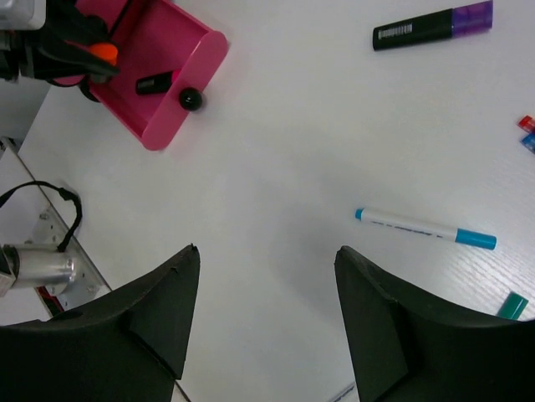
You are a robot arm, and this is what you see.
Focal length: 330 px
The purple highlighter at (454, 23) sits 29.6cm from the gripper's fingertips.
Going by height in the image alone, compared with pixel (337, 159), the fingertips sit lower.
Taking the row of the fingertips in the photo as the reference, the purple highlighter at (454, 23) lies above it.
